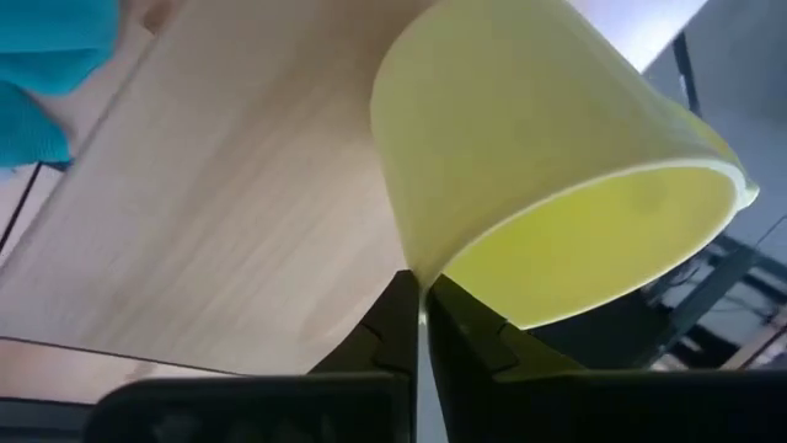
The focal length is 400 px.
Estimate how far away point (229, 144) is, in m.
0.14
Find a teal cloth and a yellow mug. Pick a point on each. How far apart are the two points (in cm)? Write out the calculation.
Teal cloth: pixel (58, 32), depth: about 19.2 cm
Yellow mug: pixel (563, 182), depth: about 7.9 cm
Offset across the image: about 21.2 cm
Depth offset = 19.2 - 7.9 = 11.3 cm
Distance = sqrt(offset across the image^2 + depth offset^2) = sqrt(21.2^2 + 11.3^2) = 24.0 cm
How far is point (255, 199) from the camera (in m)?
0.16
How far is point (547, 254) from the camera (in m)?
0.15
